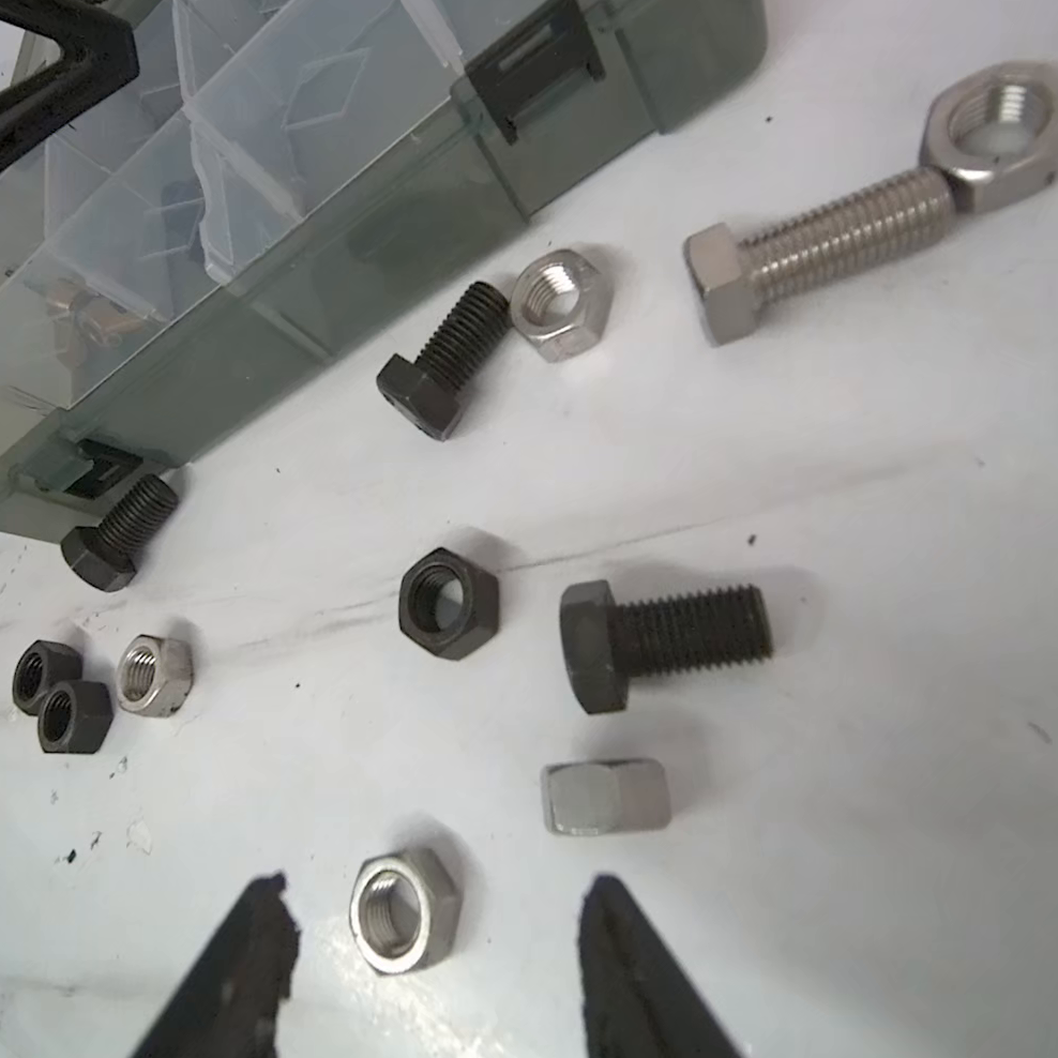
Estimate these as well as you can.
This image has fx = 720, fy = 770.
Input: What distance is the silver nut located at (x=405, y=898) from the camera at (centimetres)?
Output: Its depth is about 17.8 centimetres.
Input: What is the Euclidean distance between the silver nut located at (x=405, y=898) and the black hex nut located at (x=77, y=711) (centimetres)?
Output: ~13.6 centimetres
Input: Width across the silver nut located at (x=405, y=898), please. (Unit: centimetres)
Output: Around 2.8 centimetres, I'd say.
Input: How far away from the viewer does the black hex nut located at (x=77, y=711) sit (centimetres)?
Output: Roughly 24.7 centimetres from the viewpoint.
